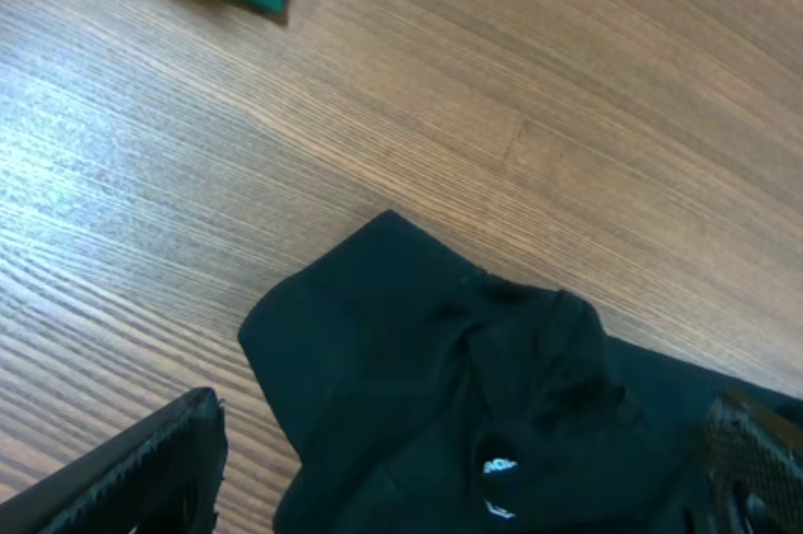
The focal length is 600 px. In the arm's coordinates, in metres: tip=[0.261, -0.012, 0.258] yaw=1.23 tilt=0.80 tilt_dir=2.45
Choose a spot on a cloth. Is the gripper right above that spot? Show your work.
Cloth: pixel (483, 423)
Spot straight below the gripper: (309, 391)
Error right in the picture ≈ 0.094 m
Error up in the picture ≈ -0.017 m
Picture right, in the arm's axes = (cos(yaw), sin(yaw)) = (cos(1.23), sin(1.23)) = (0.334, 0.942)
Picture up, in the arm's axes = (-sin(yaw), cos(yaw)) = (-0.942, 0.334)
Move = error right × picture right + error up × picture up = 0.094 × (0.334, 0.942) + (-0.017) × (-0.942, 0.334) = (0.047, 0.083) m
Goal = tip + move = (0.261, -0.012) + (0.047, 0.083) = (0.308, 0.071) m
Distance to move = √(0.047² + 0.083²) = 0.095 m
Lined up (within 0.02 m)? 0.095 ≥ 0.02, so no
